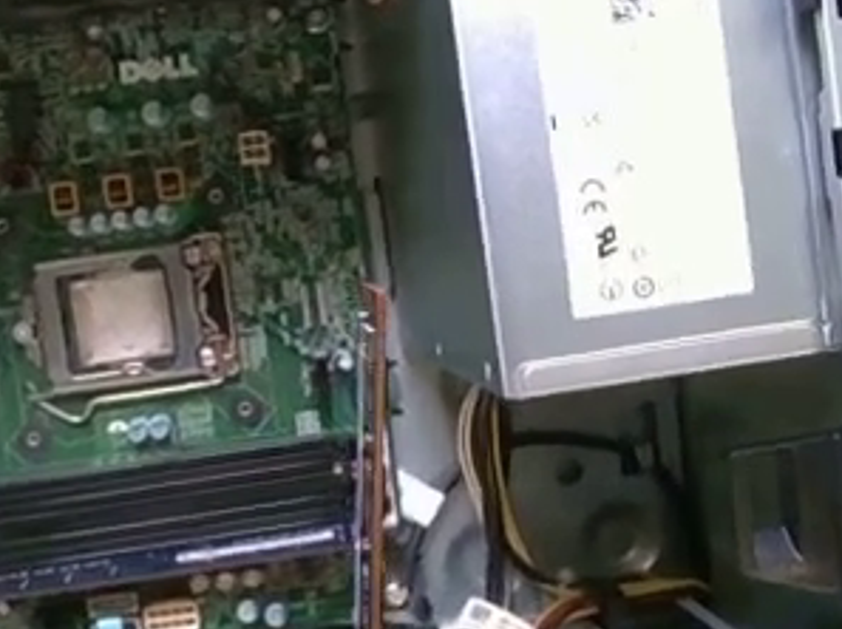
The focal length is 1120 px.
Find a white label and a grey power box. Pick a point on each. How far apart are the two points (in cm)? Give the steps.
White label: pixel (633, 58), depth ≈ 25.2 cm
Grey power box: pixel (602, 168), depth ≈ 25.3 cm
Gap across the image ≈ 2.6 cm
Depth gap = 25.3 − 25.2 = 0.1 cm
Straight-line distance = √(gap across the image² + depth gap²) = √(2.6² + 0.1²) = 2.6 cm
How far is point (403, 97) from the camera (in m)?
0.333
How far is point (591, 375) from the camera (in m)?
0.256
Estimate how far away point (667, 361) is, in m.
0.256
